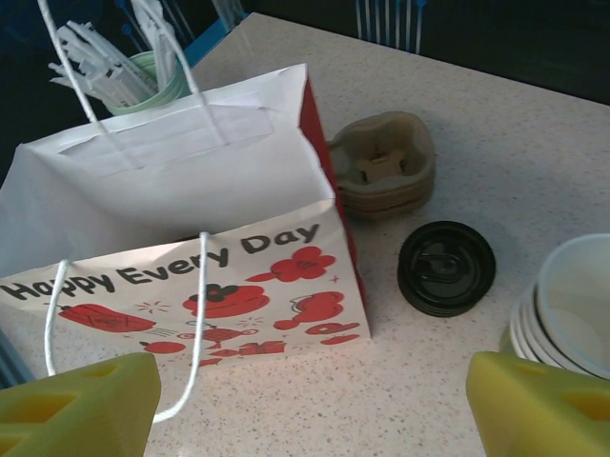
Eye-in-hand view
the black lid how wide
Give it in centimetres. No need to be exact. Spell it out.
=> Ten centimetres.
